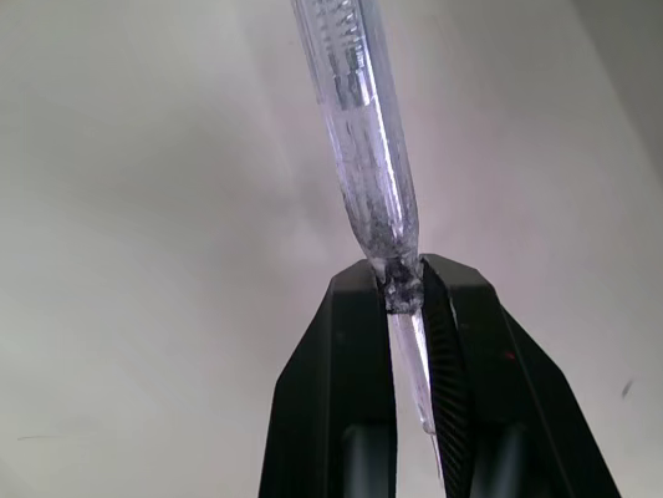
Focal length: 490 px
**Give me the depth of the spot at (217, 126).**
Approx. 10.1 cm.

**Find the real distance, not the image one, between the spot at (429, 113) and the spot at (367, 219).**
Approx. 2.5 cm.

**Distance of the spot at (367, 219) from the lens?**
Approx. 9.1 cm.

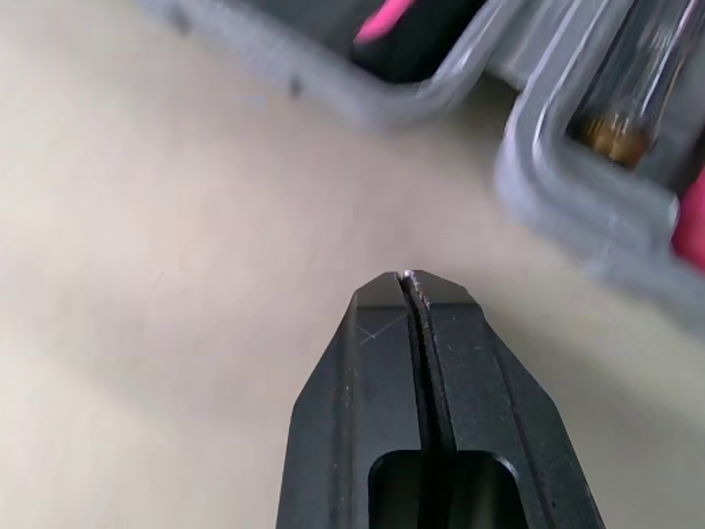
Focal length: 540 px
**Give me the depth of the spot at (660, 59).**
Approx. 10.6 cm.

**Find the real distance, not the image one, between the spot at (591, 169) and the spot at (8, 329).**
Approx. 11.2 cm.

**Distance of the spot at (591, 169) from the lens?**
Approx. 9.3 cm.

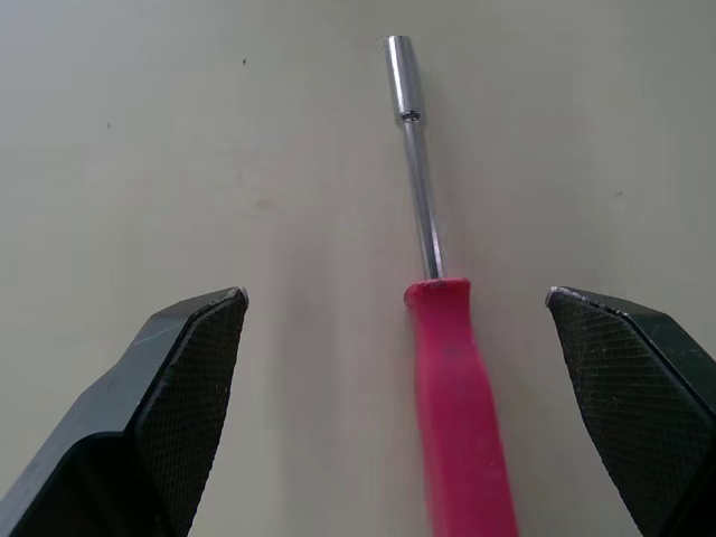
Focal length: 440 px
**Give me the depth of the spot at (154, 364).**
Approx. 6.4 cm.

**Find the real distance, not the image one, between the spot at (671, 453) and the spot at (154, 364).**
Approx. 7.5 cm.

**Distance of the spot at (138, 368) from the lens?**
Approx. 6.4 cm.

